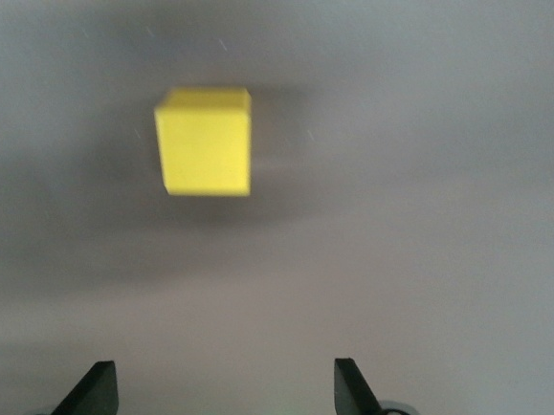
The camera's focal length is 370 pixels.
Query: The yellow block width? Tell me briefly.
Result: Probably around 5.3 centimeters.
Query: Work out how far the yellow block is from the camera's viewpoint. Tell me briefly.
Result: Roughly 20.6 centimeters from the viewpoint.
